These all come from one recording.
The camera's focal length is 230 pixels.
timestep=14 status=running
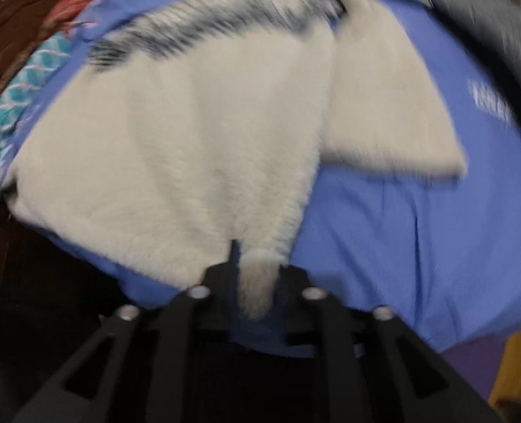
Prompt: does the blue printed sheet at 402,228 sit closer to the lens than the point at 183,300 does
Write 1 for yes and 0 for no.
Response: 0

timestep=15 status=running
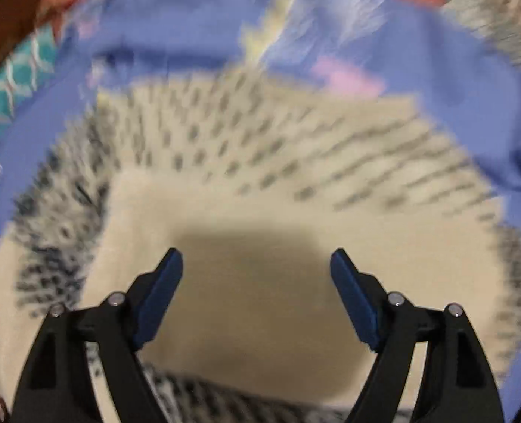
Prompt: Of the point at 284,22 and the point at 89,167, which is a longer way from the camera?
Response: the point at 284,22

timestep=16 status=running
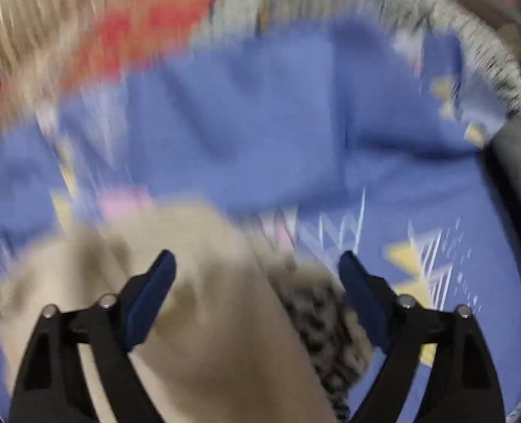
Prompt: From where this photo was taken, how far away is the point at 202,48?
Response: around 6.5 inches

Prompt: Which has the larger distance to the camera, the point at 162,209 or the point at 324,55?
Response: the point at 162,209

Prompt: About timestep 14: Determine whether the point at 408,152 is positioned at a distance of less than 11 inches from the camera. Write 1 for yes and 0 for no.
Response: 1

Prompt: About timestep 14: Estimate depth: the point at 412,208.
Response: around 4.9 inches

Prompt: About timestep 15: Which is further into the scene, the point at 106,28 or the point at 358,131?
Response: the point at 106,28

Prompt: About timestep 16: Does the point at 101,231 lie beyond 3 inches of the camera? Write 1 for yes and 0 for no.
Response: 1

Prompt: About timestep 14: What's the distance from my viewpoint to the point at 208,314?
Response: around 2.9 inches

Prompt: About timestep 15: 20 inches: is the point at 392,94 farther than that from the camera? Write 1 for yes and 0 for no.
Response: 0

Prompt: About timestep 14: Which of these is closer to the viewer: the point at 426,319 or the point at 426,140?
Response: the point at 426,319

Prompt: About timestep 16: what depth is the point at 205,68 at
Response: around 6.6 inches

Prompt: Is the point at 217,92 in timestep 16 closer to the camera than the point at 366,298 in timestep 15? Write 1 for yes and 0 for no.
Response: 0

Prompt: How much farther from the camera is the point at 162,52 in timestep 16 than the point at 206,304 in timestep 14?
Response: 3.9 inches

